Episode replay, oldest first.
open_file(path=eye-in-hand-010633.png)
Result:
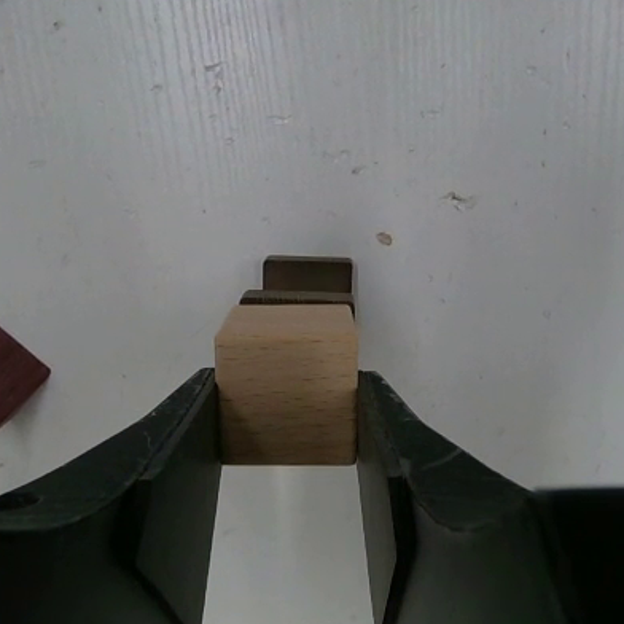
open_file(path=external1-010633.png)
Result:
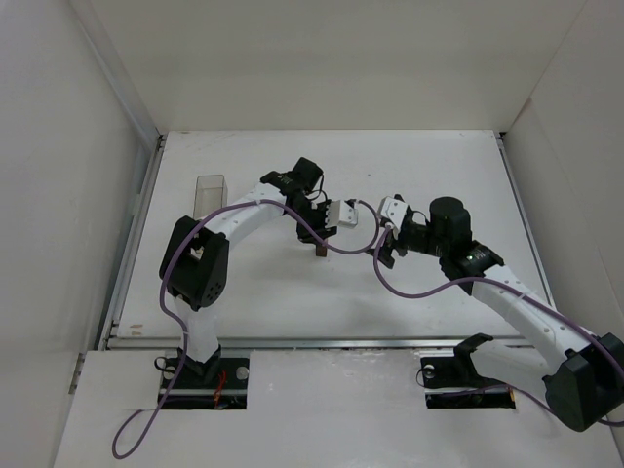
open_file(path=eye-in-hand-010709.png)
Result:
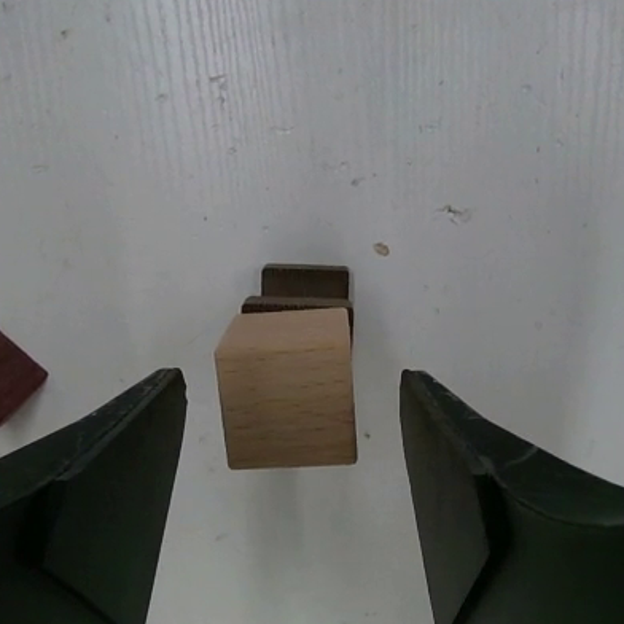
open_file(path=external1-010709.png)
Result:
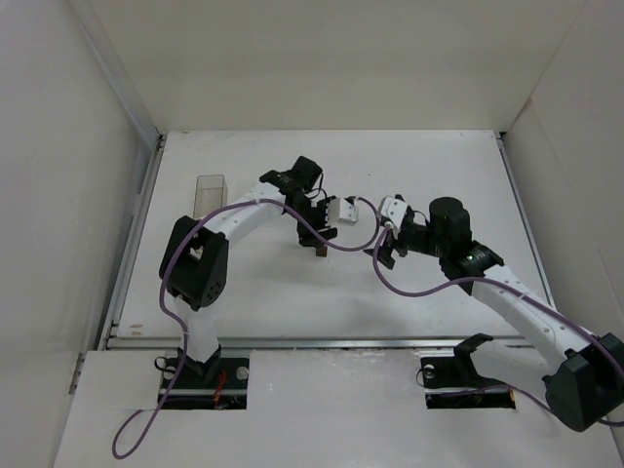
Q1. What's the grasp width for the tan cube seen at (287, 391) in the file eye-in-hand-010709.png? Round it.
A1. 3 centimetres

